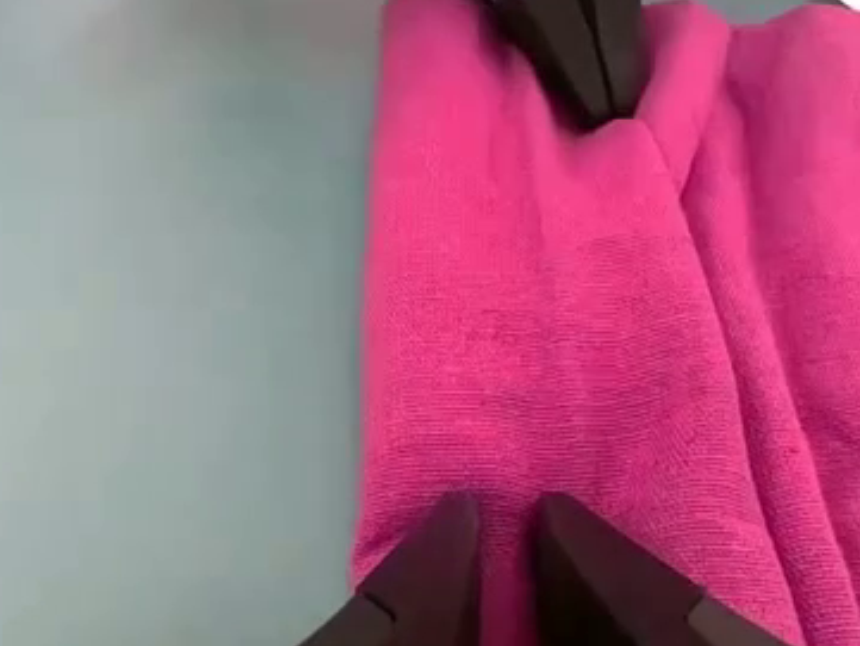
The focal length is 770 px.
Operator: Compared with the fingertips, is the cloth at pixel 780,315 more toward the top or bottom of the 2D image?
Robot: top
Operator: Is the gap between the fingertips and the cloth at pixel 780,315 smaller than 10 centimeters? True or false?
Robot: true
